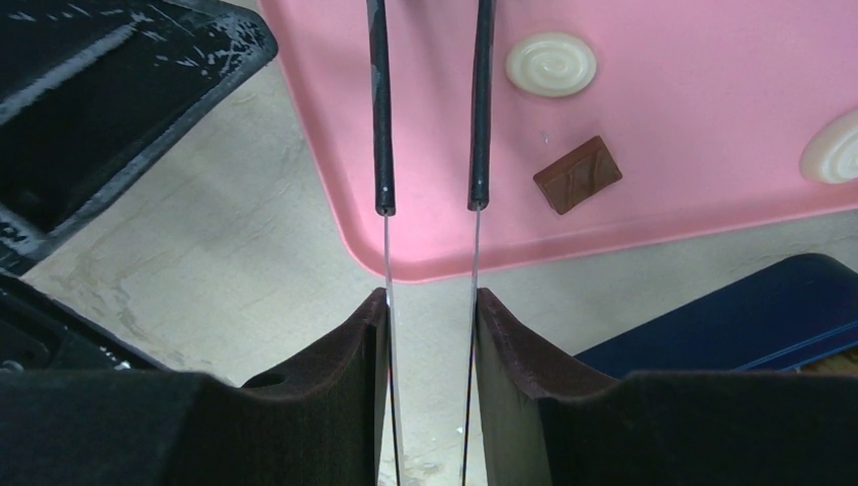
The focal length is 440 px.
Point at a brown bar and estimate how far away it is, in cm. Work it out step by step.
Location: (585, 171)
Opposite edges: (546, 196), (610, 156)
Span in the image = √((610 - 546)² + (196 - 156)²) = 75 px
Real span ≈ 3.3 cm
Distance from the camera = focal length × real span / span in the image = 440 × 3.3 / 75 = 19.4 cm
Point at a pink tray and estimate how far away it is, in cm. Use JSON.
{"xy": [724, 80], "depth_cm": 18.9}
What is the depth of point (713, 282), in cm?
23.7
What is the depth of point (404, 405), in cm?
29.6
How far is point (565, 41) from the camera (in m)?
0.176
